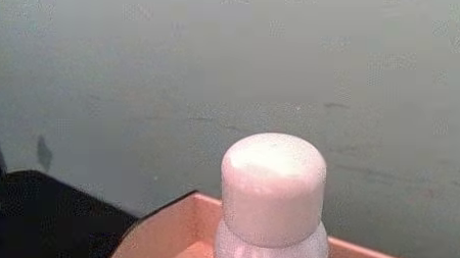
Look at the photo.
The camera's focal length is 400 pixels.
To grasp the white cap seen at (x=271, y=171), what opening width is needed? [cm] No need to be exact. Number only. 3
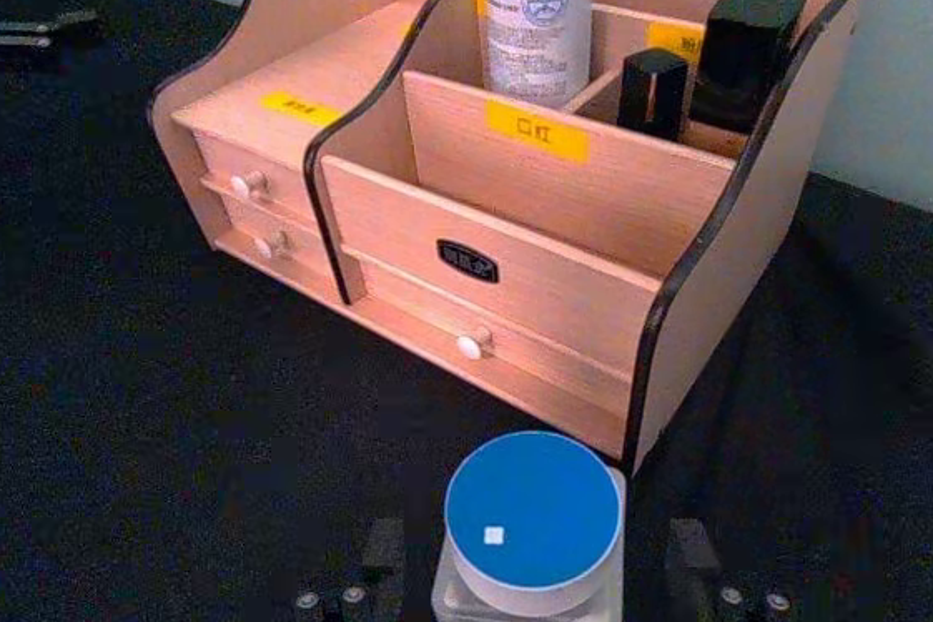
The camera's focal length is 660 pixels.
To grasp the blue lid seen at (x=534, y=501), what opening width is needed? [cm] No need to be exact. Number only. 5
